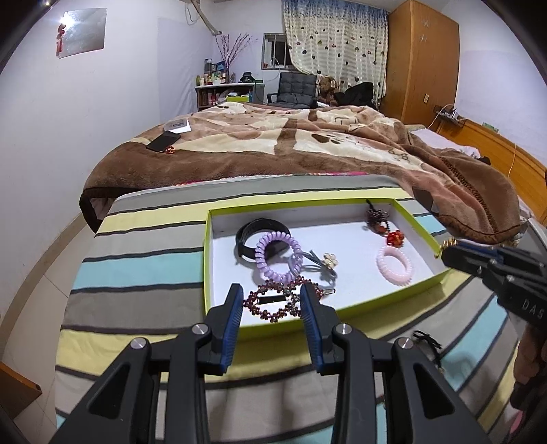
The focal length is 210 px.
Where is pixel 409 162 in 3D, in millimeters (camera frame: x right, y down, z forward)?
(621, -324, 752)

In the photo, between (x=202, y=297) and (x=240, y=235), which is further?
(x=240, y=235)

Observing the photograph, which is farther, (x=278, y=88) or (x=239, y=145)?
(x=278, y=88)

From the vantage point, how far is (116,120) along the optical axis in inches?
41.38

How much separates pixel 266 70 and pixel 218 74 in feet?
1.960

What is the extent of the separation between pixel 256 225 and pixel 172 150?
58.0 centimetres

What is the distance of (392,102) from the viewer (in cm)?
157.4

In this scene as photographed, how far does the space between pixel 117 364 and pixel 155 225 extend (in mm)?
247

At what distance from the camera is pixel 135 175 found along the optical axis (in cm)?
52.7

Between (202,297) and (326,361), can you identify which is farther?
(202,297)

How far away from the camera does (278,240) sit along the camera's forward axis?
0.222 metres

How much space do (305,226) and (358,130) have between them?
945 millimetres

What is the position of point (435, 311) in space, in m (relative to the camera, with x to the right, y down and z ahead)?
(0.188, 0.088, 0.173)

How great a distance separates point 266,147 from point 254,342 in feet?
2.163

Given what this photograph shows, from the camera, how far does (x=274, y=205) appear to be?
0.259 m

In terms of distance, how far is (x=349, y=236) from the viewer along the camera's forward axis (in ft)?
0.863

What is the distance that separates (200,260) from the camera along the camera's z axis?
223 mm

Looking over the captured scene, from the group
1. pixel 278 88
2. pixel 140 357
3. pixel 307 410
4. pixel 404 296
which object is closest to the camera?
pixel 140 357

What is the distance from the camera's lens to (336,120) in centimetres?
110.3

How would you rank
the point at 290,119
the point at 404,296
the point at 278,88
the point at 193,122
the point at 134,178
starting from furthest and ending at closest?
the point at 278,88
the point at 290,119
the point at 193,122
the point at 134,178
the point at 404,296

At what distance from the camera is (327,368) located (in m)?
0.062

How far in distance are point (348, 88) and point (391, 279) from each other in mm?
2629

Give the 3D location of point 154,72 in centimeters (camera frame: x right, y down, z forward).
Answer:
(-101.3, -141.6, 121.3)
